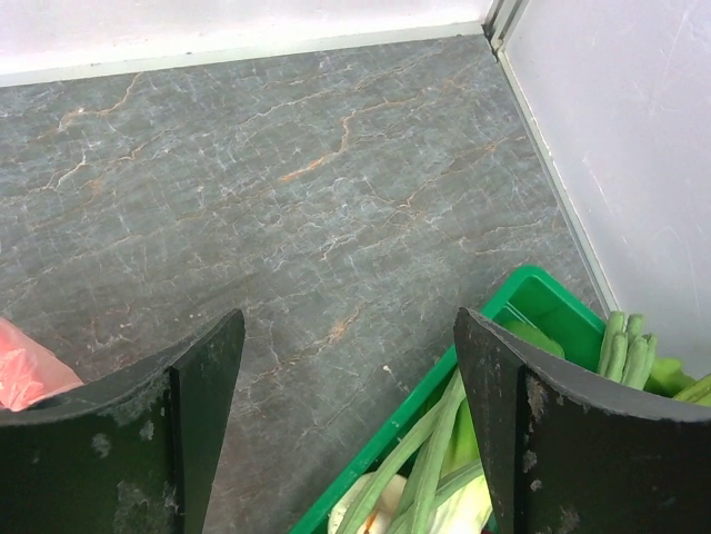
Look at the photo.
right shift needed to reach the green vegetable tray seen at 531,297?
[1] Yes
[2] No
1
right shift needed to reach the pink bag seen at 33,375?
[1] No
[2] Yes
1
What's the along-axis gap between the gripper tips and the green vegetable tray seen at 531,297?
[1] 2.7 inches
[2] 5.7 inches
2
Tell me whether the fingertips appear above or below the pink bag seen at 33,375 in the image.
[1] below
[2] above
2
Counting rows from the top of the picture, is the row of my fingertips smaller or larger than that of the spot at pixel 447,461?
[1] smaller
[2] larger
1
